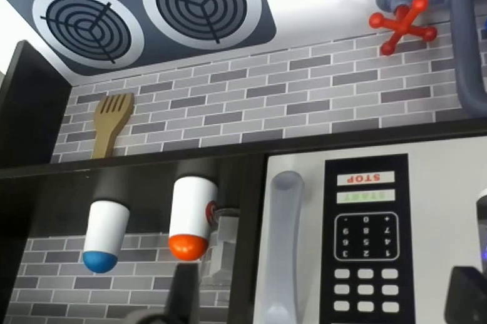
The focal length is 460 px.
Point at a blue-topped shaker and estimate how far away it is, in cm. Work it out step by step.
Position in the image: (107, 232)
Opposite edges: (99, 273), (111, 200)
Apparent span = sqrt((111 - 99)**2 + (273 - 200)**2) = 74 px
Actual span ~ 6.1 cm
Distance = focal length * actual span / apparent span = 460 * 6.1 / 74 = 37.9 cm
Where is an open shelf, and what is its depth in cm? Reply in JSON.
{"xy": [52, 193], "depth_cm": 38.9}
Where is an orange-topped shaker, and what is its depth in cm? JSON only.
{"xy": [191, 214], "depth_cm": 32.3}
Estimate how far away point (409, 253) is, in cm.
24.5
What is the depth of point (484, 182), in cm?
24.6
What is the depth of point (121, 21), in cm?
47.5
